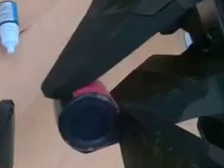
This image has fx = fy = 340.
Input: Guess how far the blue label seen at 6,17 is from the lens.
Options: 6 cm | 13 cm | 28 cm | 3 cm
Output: 28 cm
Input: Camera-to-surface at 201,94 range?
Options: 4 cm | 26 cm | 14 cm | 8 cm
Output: 14 cm
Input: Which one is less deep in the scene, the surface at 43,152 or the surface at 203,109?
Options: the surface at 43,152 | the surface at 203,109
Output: the surface at 203,109
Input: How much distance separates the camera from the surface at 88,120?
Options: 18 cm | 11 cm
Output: 11 cm
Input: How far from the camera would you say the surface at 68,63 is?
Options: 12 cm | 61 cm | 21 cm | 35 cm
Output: 12 cm
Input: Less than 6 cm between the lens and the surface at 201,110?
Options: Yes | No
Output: No
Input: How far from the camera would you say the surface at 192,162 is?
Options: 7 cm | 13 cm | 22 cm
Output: 7 cm
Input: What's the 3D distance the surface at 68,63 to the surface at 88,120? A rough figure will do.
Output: 2 cm.
